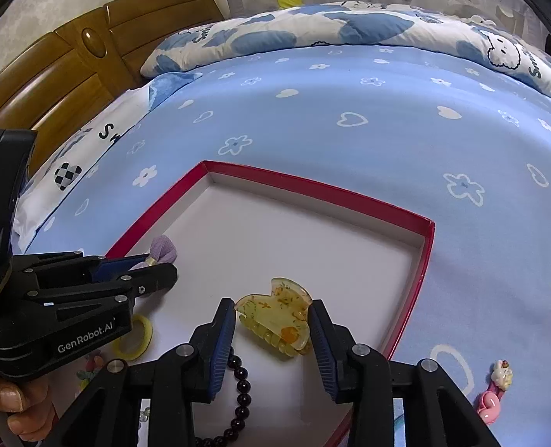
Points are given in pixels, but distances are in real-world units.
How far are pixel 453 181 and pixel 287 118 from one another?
0.207m

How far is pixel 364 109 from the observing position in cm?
26.3

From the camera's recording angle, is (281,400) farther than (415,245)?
No

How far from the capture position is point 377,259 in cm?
14.1

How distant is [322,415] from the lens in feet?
0.295

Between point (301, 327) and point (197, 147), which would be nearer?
point (301, 327)

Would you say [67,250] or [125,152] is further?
[125,152]

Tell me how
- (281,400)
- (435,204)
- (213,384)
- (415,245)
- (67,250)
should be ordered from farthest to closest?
(67,250), (435,204), (415,245), (281,400), (213,384)

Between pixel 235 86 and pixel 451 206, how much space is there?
1.469 ft

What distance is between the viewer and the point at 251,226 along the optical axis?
0.184 metres

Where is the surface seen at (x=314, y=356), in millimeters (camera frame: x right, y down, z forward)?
(21, 71, 113)

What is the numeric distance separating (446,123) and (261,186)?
0.238 metres

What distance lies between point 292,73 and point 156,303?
1.531 feet

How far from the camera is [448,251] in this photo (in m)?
0.130

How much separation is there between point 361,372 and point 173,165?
303 mm

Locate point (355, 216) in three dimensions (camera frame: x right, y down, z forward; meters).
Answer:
(0.055, -0.005, 0.157)

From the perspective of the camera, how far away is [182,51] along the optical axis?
2.427 ft

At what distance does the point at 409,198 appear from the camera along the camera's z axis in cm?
16.5

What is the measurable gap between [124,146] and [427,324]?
560 mm

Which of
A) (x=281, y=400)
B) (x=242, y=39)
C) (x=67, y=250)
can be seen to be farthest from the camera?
(x=242, y=39)

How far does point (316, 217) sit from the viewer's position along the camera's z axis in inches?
6.85

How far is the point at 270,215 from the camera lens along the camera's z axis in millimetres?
187

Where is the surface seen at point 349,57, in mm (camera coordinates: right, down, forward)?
(175, -392, 439)
